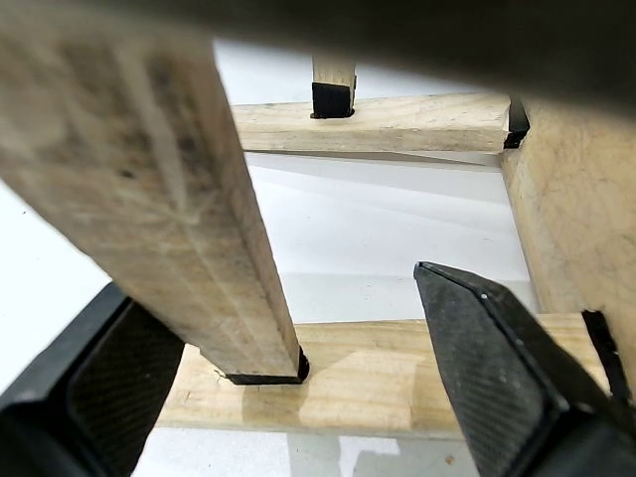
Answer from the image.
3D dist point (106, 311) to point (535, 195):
8.1 inches
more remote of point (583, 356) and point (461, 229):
point (461, 229)
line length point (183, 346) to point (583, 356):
4.7 inches
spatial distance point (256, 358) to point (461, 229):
6.0 inches
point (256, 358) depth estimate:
3.3 inches
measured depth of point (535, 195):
6.8 inches
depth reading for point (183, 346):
3.0 inches
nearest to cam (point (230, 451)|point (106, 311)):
point (106, 311)
